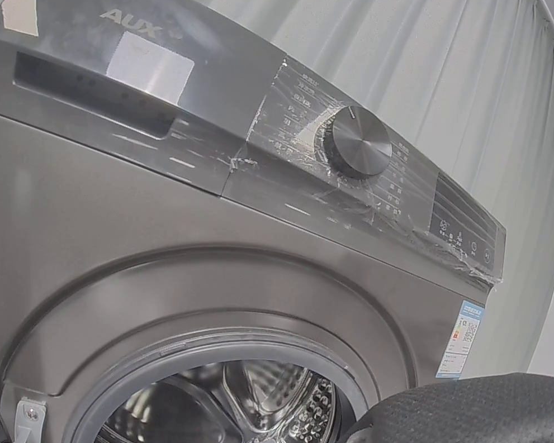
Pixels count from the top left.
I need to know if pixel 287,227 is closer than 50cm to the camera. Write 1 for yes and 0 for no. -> 1
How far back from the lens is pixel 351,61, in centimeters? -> Around 85.4cm.
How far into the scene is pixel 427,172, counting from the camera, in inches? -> Around 10.7in.
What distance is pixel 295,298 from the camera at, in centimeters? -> Around 24.1cm.
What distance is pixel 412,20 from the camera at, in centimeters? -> Around 93.3cm.
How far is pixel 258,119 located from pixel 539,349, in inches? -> Around 101.4in.
